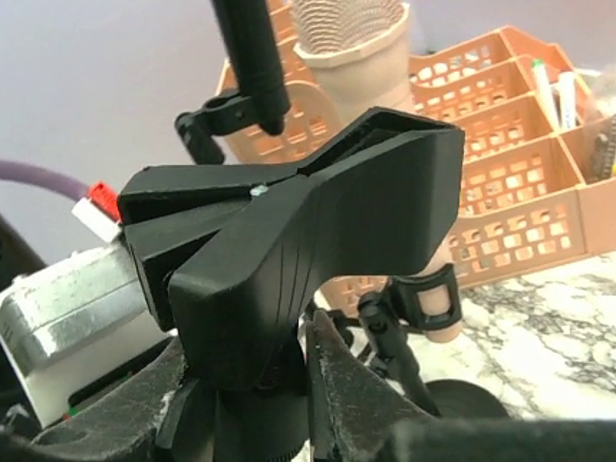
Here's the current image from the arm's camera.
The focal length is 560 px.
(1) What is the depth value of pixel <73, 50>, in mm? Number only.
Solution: 667
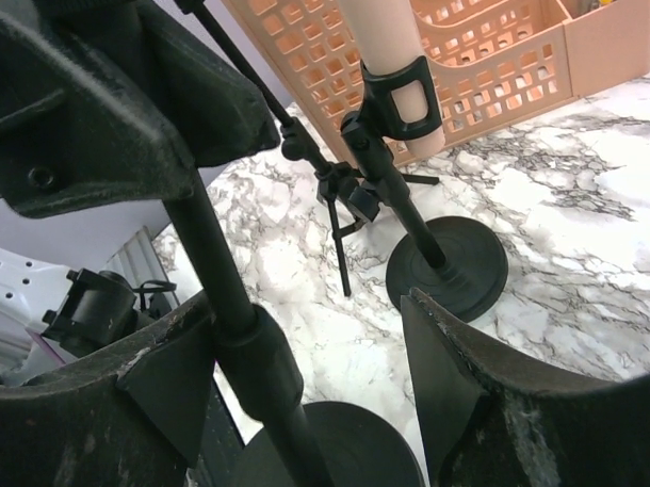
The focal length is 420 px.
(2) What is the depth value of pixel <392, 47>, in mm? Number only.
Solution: 212
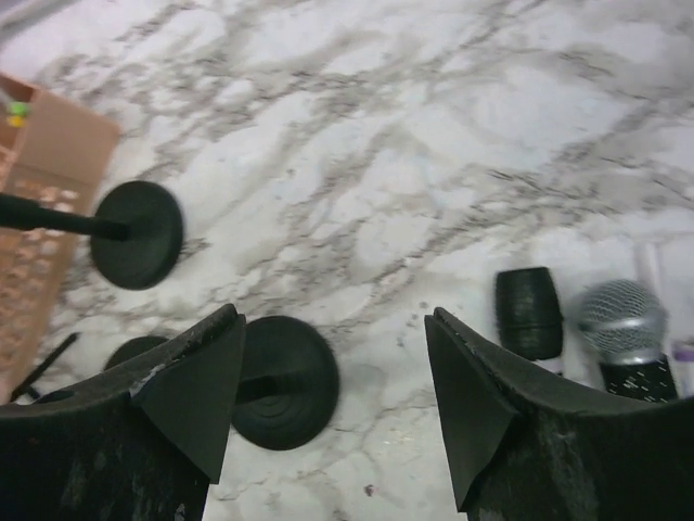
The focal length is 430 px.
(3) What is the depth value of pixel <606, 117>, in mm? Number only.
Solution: 310
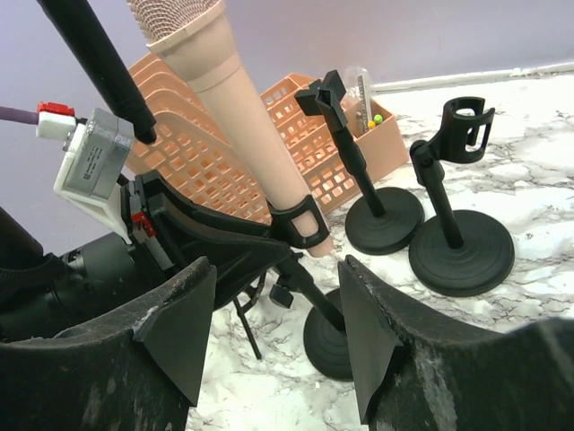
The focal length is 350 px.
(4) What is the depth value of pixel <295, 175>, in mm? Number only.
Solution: 260
